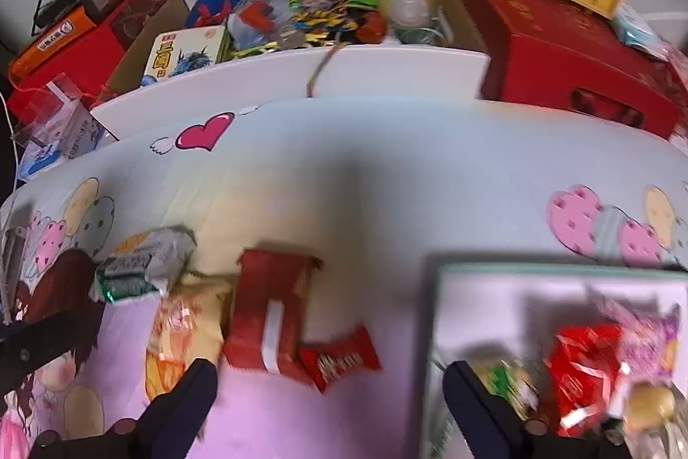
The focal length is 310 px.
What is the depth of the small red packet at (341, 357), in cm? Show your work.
True size: about 4.0 cm
Edge pixels: (308, 371), (373, 346)
Size in the image = sqrt((373 - 308)^2 + (371 - 346)^2) = 70 px
Distance from the camera = focal length * true size / size in the image = 310 * 4.0 / 70 = 17.7 cm
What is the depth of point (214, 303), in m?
0.175
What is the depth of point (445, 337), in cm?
17.8
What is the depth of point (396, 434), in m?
0.169
